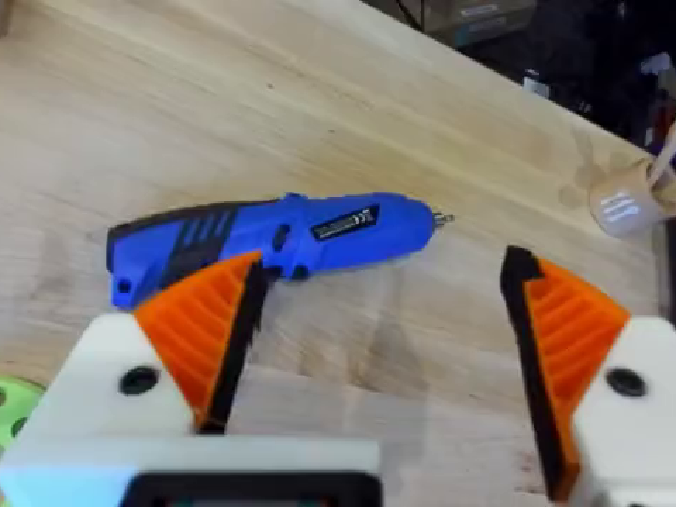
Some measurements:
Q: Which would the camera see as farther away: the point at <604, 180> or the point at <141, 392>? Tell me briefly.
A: Farther: the point at <604, 180>
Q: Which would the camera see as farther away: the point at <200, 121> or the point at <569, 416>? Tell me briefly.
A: Farther: the point at <200, 121>
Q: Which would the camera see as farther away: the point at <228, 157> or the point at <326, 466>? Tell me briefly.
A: Farther: the point at <228, 157>
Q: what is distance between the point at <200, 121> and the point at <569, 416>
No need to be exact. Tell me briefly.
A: Close to 299 millimeters.
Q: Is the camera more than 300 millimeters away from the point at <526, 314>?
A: No
